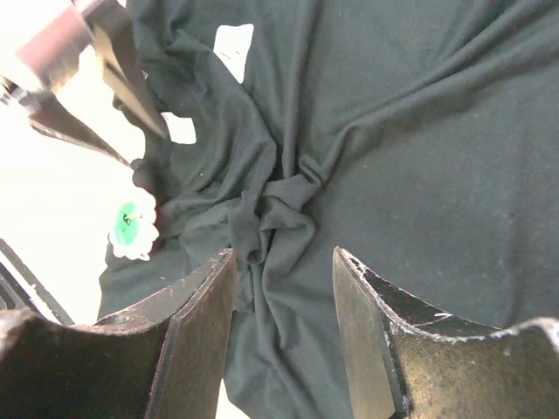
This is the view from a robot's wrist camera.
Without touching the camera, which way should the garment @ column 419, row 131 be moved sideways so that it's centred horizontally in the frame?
left
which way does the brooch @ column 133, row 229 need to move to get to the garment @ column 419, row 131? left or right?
right
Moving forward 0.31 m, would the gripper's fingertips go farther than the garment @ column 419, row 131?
yes
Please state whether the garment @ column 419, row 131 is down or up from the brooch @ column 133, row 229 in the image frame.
up
